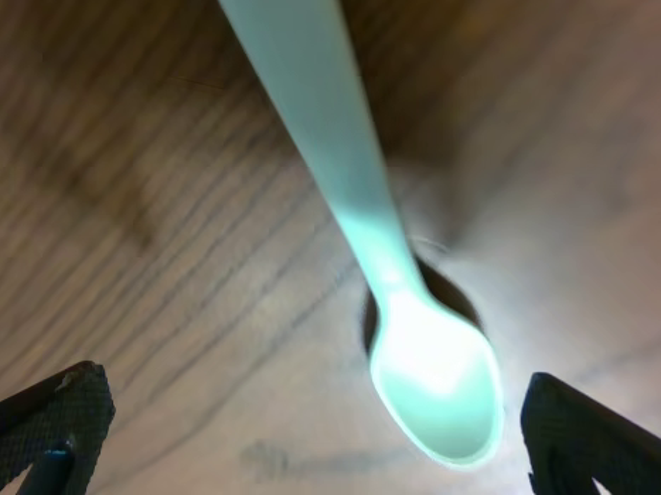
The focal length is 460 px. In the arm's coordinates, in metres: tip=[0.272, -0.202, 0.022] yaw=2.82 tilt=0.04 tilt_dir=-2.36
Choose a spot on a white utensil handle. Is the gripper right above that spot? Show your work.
White utensil handle: at (288, 21)
Where the gripper would land: (308, 317)
Error right in the image ≈ -0.004 m
Error up in the image ≈ 0.073 m
Image right, in the arm's axes = (cos(yaw), sin(yaw)) = (cos(2.82), sin(2.82)) = (-0.949, 0.316)
Image up, in the arm's axes = (-sin(yaw), cos(yaw)) = (-0.316, -0.949)
Move = error right * image right + error up * image up = -0.004 * (-0.949, 0.316) + 0.073 * (-0.316, -0.949) = (-0.019, -0.071) m
Target = tip + move = (0.272, -0.202) + (-0.019, -0.071) = (0.253, -0.273) m
Length of the move = sqrt((-0.019)^2 + (-0.071)^2) = 0.073 m
Lined up (within 0.02 m)? 0.073 >= 0.02, so no
